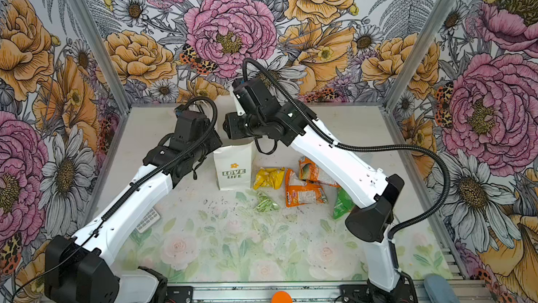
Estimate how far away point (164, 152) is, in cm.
57.0
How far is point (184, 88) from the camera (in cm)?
121.5
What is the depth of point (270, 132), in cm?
54.3
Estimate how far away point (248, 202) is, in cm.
94.5
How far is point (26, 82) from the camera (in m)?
0.709
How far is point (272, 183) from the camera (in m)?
0.899
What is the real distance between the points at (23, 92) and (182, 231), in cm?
57.9
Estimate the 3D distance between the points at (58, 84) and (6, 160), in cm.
27.4
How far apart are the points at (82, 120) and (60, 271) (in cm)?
66.6
